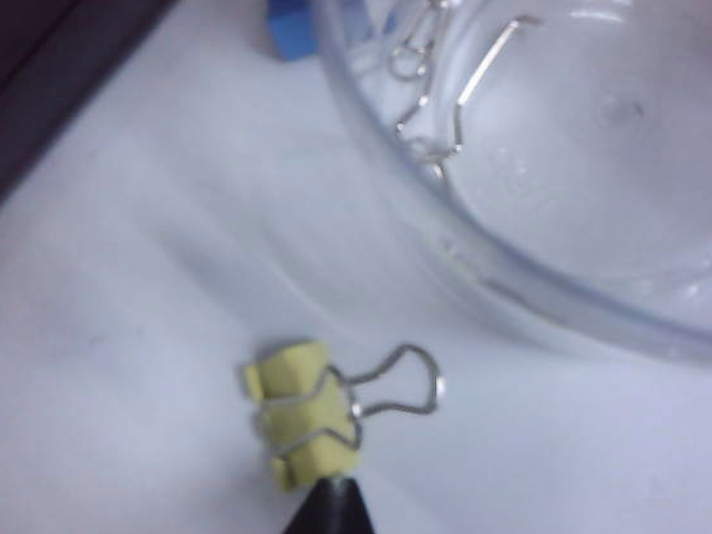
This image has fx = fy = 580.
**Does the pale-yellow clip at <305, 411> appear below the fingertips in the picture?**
no

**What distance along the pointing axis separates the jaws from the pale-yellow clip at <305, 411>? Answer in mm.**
approximately 24 mm

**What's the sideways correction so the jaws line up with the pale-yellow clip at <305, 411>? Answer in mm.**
left by 9 mm

